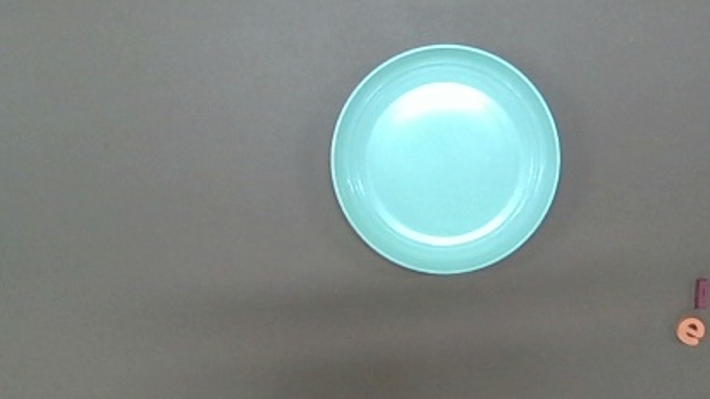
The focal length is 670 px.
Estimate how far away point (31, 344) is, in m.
0.616
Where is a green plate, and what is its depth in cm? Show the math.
Position in the image: (447, 160)
Edge pixels: (329, 159), (561, 159)
Size in the image = 561 - 329 = 232 px
True size ≈ 20.0 cm
Depth = focal length × true size / size in the image = 670 × 20.0 / 232 = 57.8 cm
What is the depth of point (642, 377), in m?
0.628
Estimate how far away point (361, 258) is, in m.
0.610
